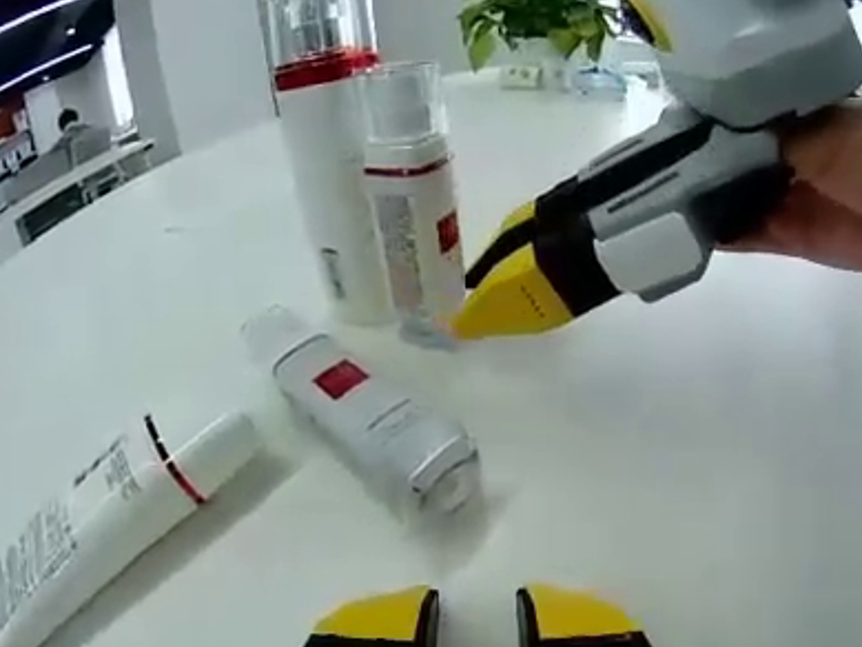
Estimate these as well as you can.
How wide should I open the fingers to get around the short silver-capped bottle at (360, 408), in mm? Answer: 29 mm.
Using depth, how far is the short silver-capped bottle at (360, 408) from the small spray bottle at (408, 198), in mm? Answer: 78 mm.
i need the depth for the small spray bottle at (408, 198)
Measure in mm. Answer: 162 mm.
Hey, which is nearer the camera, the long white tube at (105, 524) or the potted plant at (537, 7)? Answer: The long white tube.
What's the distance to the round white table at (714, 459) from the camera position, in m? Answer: 0.151 m.
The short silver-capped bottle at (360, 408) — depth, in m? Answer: 0.143 m.
